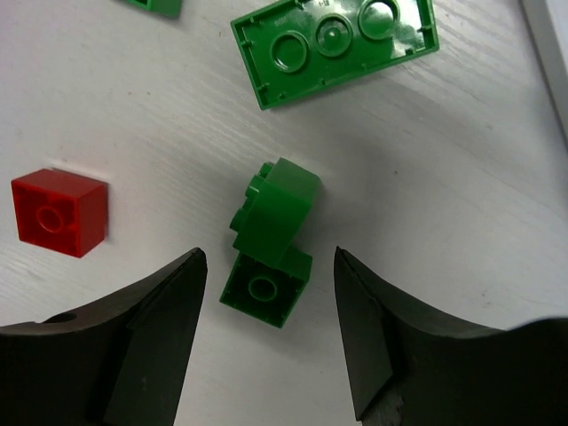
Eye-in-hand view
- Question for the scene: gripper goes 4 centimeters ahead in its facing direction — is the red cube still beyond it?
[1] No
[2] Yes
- 1
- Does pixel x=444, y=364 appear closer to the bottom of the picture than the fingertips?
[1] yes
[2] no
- 1
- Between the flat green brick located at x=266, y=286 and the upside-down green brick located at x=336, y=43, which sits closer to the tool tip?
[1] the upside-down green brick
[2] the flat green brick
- 2
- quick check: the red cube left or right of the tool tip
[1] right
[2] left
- 2
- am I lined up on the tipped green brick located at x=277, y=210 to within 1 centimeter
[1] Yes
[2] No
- 2
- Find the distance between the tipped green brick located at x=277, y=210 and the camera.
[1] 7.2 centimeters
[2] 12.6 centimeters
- 2
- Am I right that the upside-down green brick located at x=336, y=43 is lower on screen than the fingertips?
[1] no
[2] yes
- 1
